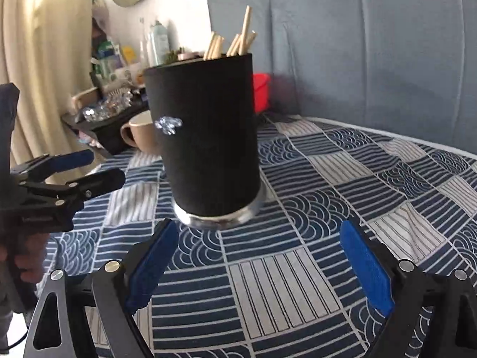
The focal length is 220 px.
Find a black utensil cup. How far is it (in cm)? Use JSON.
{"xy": [210, 157], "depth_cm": 18.7}
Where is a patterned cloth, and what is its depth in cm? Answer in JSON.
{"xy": [263, 301], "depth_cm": 14.6}
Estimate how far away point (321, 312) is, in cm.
13.3
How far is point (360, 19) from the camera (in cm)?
30.9
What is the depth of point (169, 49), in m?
0.607
